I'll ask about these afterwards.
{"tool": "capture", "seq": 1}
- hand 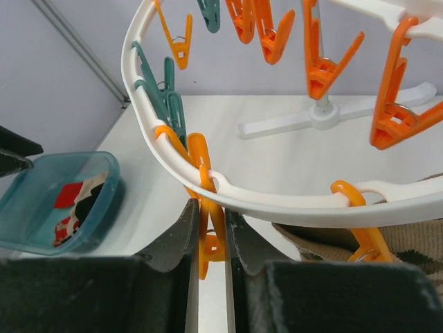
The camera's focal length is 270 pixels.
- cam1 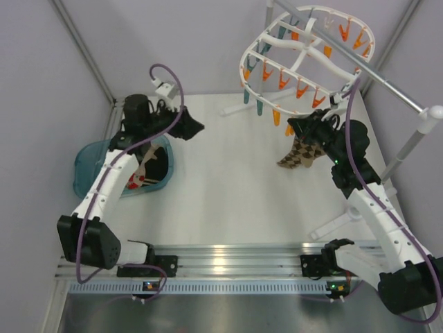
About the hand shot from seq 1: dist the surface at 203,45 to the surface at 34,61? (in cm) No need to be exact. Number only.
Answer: 48
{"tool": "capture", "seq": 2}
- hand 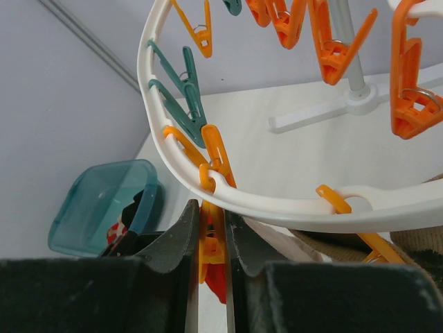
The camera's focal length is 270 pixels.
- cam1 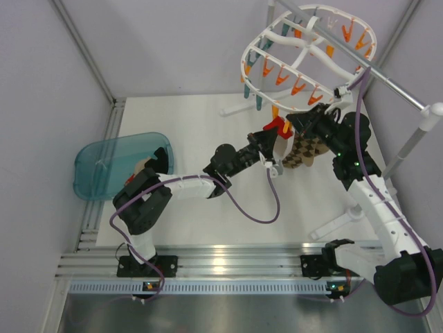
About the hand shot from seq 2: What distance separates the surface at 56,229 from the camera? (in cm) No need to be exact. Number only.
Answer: 76
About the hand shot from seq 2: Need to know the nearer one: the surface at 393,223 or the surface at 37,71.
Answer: surface at 393,223
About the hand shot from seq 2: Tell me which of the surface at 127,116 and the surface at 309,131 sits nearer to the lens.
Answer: surface at 309,131
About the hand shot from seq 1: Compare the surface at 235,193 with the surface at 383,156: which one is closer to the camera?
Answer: surface at 235,193
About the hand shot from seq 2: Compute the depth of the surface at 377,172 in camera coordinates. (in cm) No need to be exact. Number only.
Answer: 43
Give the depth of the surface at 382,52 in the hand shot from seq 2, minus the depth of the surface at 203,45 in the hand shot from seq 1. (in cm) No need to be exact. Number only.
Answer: -15
